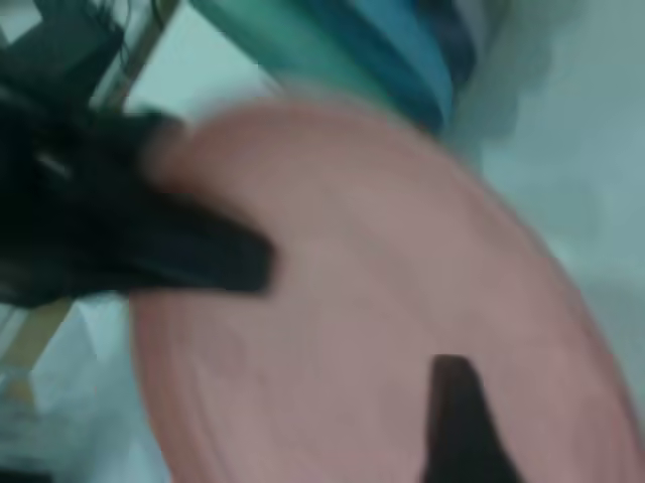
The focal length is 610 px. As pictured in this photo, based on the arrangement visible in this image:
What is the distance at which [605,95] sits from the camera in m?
0.339

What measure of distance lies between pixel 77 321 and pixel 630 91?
60.0 centimetres

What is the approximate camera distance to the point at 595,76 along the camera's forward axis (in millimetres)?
346

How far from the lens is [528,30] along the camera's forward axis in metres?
0.386

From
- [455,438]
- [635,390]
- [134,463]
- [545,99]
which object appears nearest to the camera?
[455,438]

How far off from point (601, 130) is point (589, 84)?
0.031 metres

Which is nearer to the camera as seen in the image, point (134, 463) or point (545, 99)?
point (545, 99)

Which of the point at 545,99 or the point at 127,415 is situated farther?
the point at 127,415

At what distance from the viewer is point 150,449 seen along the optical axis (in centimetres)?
52.9

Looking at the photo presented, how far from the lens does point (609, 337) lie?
0.305 meters

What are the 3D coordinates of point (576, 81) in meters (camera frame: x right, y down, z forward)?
(0.148, -0.095, 0.353)

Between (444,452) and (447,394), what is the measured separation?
0.70 inches

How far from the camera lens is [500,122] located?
383 millimetres

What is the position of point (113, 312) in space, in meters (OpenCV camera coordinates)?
(-0.215, 0.070, 0.650)

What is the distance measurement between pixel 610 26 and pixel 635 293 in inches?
6.04

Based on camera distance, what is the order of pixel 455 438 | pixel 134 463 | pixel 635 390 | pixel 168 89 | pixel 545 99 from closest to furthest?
pixel 455 438 → pixel 635 390 → pixel 545 99 → pixel 134 463 → pixel 168 89

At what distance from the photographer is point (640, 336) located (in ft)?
0.970

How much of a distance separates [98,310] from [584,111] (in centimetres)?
53.0

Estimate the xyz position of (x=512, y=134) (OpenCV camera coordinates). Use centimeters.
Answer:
(11.9, -6.8, 37.4)

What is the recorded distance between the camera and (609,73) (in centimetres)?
34.0

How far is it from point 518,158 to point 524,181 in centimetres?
1.6

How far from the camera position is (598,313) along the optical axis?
12.28 inches

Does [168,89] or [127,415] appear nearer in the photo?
[127,415]
